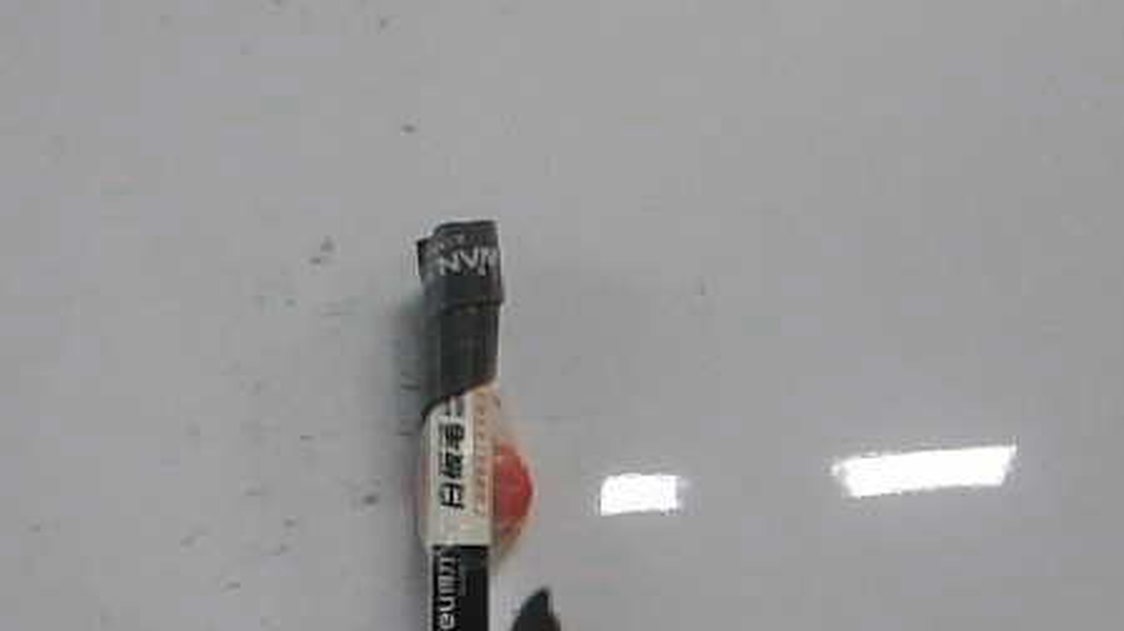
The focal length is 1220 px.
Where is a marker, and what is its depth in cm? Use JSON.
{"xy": [459, 259], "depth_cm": 30.7}
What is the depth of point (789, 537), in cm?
32.6
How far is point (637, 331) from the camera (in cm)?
33.6
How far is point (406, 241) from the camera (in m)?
0.342
